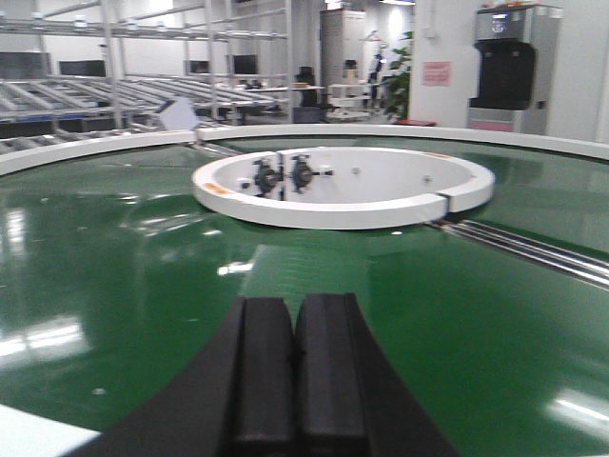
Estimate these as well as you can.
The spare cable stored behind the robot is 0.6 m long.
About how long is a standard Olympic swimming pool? 50 metres
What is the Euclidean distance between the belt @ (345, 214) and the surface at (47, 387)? 459 millimetres.
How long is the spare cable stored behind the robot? 0.6 m
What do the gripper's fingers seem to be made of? They seem to be made of black plastic or rubber.
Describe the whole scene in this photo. A broad, shiny green surface with white curved edging fills most of the view, with a rounded white-rimmed section in the middle. Two dark gripper fingers reach in from the bottom. White pillars and racks stand in the background.
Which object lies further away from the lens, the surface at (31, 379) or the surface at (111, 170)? The surface at (111, 170).
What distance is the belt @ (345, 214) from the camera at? 719 millimetres.
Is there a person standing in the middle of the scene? No, nobody is there.
